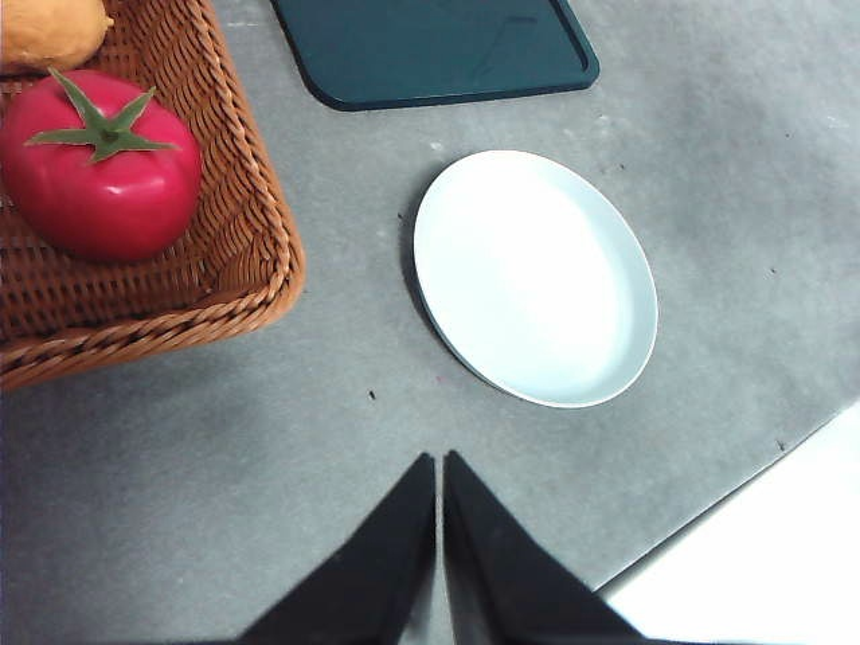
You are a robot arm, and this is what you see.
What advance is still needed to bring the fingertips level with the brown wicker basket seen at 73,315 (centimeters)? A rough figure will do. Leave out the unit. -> 17
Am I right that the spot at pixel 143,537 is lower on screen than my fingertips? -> yes
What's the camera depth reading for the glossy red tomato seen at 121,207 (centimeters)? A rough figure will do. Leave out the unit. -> 25
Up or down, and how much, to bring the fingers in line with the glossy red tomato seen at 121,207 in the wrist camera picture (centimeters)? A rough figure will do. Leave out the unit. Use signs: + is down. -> -3
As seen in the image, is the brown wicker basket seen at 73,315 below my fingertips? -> no
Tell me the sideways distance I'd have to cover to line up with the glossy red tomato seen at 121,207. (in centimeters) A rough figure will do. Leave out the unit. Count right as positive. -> -13
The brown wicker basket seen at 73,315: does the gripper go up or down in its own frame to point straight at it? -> down
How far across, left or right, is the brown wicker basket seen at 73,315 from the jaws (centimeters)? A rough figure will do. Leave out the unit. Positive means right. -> -17
